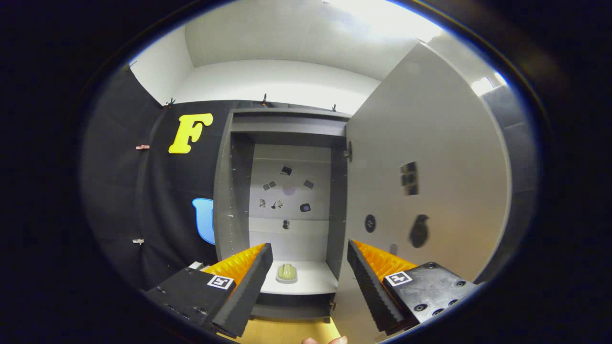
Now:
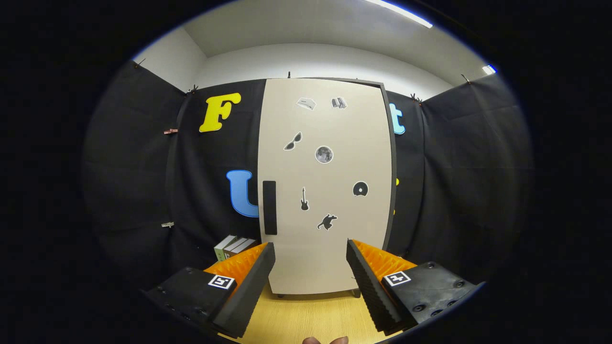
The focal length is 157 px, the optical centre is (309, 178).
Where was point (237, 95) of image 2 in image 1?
[209, 116]
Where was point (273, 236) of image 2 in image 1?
hidden
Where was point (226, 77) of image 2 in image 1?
[204, 93]
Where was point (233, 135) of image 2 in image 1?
[201, 160]
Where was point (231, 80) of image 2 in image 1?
[208, 98]
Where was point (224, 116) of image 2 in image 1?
[193, 139]
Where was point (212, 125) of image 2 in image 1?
[181, 147]
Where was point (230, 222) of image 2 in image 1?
[194, 247]
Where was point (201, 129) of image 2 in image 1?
[170, 149]
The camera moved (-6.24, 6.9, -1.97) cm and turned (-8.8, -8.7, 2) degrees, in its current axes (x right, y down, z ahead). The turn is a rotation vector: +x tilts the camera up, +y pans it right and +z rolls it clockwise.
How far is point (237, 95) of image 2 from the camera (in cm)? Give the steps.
Match in image 1: (209, 116)
Lens distortion: too large to triangulate
Depth ≈ 79.7 cm
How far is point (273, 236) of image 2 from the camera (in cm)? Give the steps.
Match in image 1: hidden, so can't triangulate
Depth ≈ 32.3 cm
